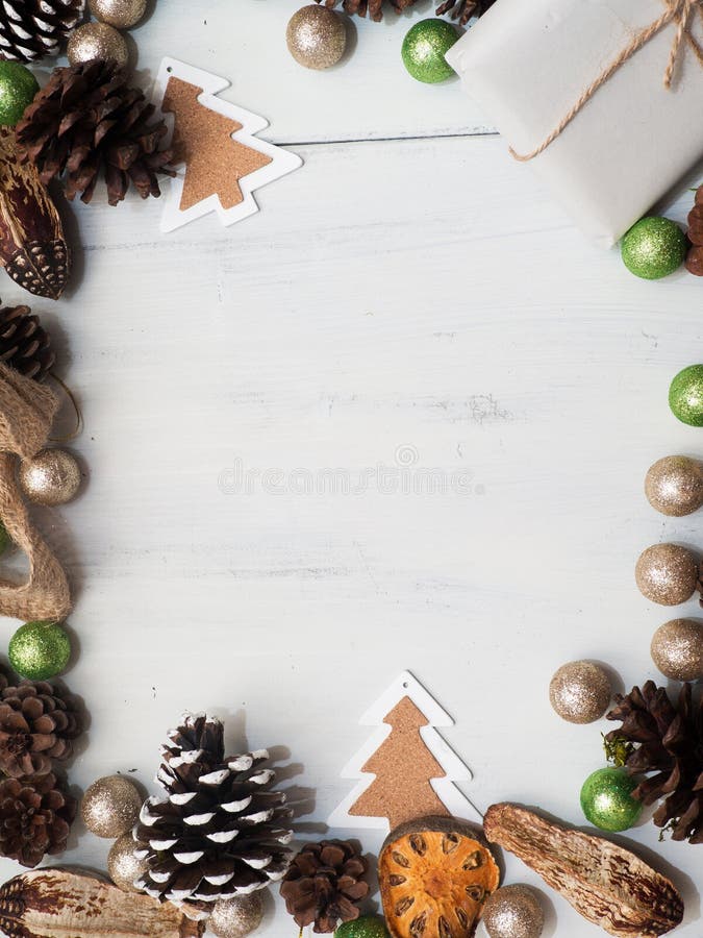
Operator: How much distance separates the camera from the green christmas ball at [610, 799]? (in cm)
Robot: 51.6 cm
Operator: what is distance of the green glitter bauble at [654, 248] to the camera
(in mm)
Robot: 506 mm
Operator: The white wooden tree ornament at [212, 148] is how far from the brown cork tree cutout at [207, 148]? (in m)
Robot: 0.002 m
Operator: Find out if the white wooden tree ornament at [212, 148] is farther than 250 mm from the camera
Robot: yes
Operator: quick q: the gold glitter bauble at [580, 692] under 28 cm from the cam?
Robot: no
